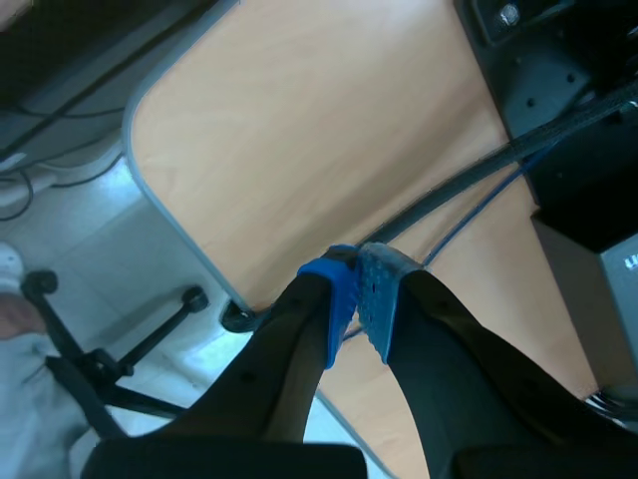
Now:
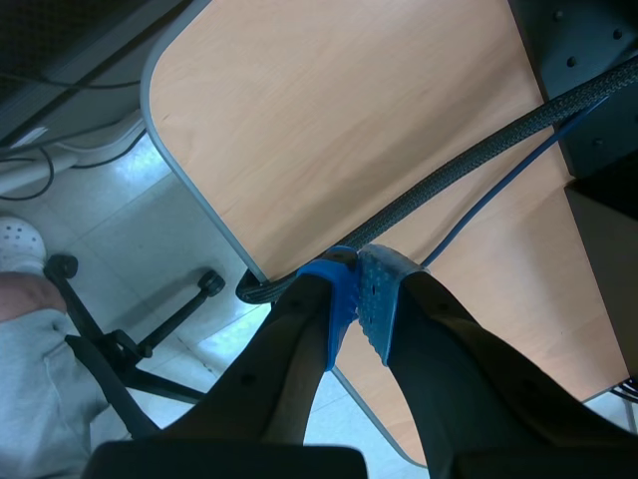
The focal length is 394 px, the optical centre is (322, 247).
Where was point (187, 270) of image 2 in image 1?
[170, 286]
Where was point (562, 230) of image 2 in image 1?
[530, 255]
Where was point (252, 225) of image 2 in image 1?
[234, 256]
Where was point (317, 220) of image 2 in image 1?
[297, 250]
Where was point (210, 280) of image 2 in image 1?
[194, 298]
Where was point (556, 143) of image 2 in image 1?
[521, 175]
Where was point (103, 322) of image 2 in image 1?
[82, 340]
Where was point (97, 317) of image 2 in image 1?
[76, 335]
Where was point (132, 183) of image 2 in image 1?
[113, 200]
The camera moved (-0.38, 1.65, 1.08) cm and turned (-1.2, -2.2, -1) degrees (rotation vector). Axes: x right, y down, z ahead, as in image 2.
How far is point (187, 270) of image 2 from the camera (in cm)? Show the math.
Same point in image 1: (170, 286)
Lens distortion: small
Corrected for the turn = (170, 286) rotated by (1.2, 2.2, 1) degrees = (187, 275)
Parallax in y = 275 - 270 = 5 px, too small to triangulate
Depth by eye ≈ 111.7 cm
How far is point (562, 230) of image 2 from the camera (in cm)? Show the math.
Same point in image 1: (530, 255)
Lens distortion: small
Corrected for the turn = (530, 255) rotated by (1.2, 2.2, 1) degrees = (550, 251)
Parallax in y = 251 - 230 = 21 px
Pixels from centre = 251 - 247 = 4 px
Depth = (focal length · move down - pixels from centre · move ahead) / parallax = (394 · 1.65 - 4 · 1.08) / 21 = (650.1 - 4.32) / 21 = 645.78 / 21 = 30.8 cm
